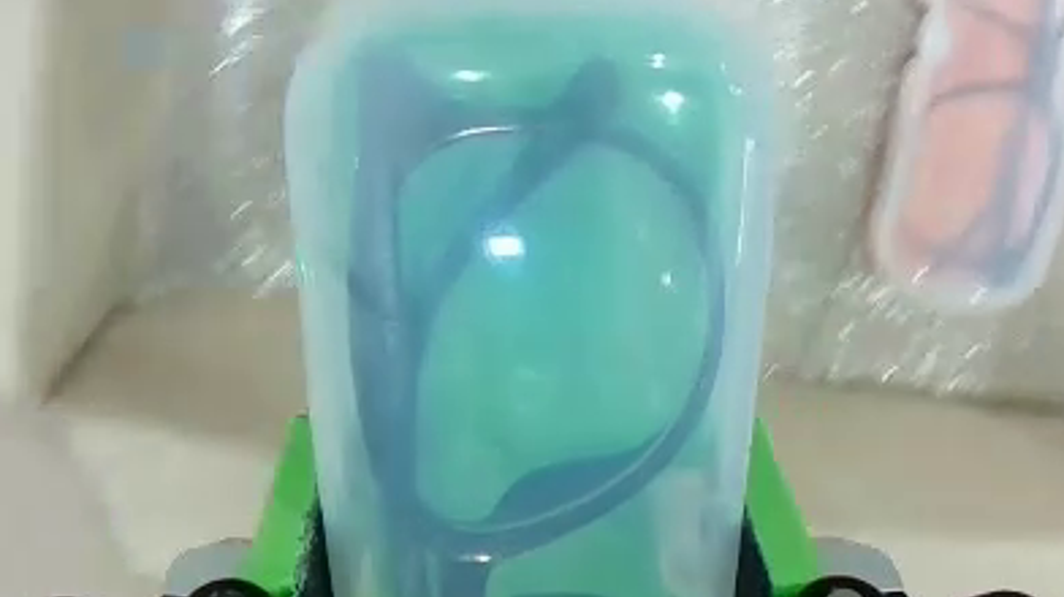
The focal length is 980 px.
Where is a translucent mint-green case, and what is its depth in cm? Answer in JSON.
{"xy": [530, 175], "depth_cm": 11.1}
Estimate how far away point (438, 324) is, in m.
0.113
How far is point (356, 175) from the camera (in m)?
0.110
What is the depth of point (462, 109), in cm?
11.0
